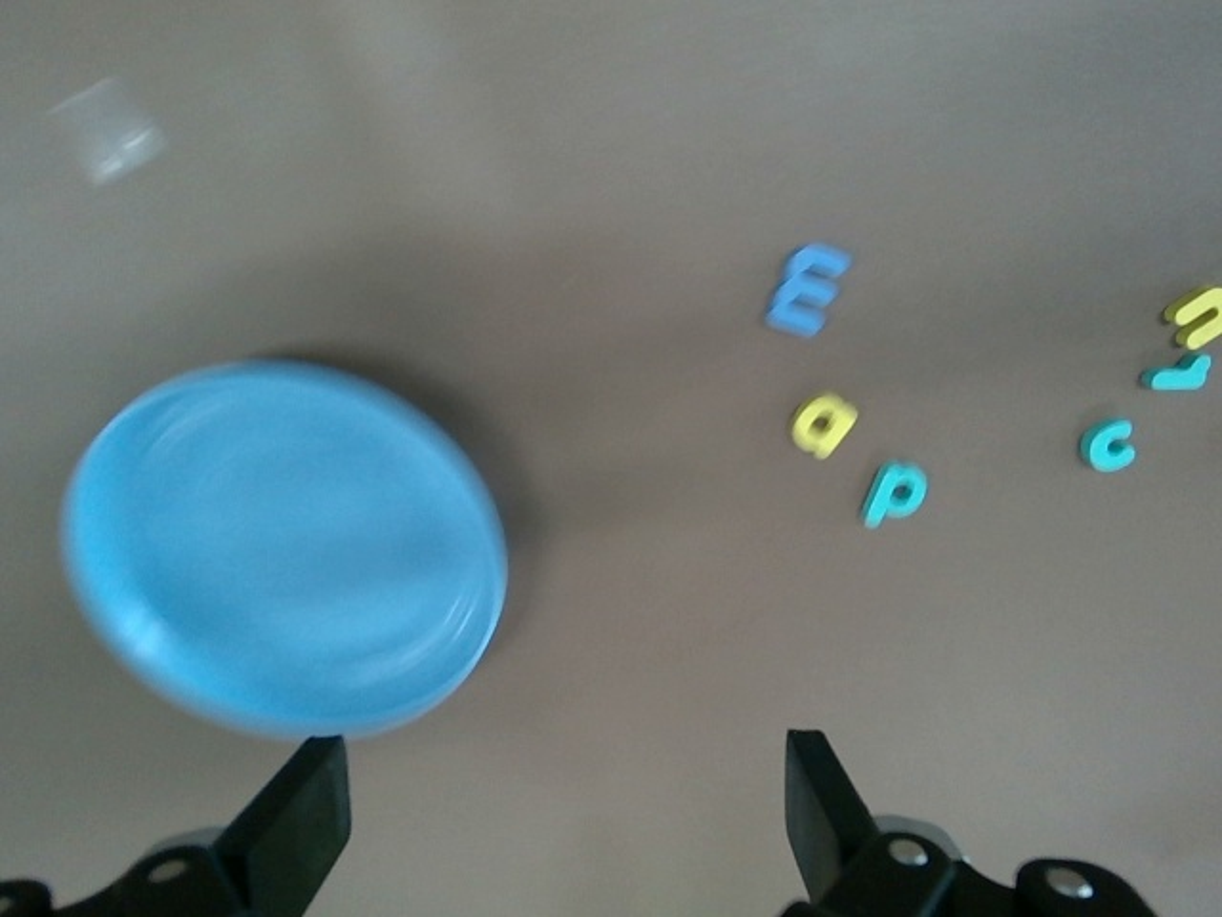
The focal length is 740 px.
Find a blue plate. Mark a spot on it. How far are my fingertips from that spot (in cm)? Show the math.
Where the fingertips would meet: pixel (570, 746), depth ~ 16.4 cm
Blue plate: pixel (285, 545), depth ~ 36.3 cm
Ahead = object depth - fingertip depth = 36.3 - 16.4 = 19.9 cm
Right of the fingertips ~ -15.3 cm
Down from the fingertips ~ -2.4 cm
Total distance = sqrt(ahead**2 + right**2 + down**2) = sqrt(19.9**2 + (-15.3)**2 + (-2.4)**2) = 25.2 cm
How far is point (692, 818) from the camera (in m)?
0.457
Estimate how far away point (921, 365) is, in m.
0.344
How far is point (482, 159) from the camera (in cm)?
30.2
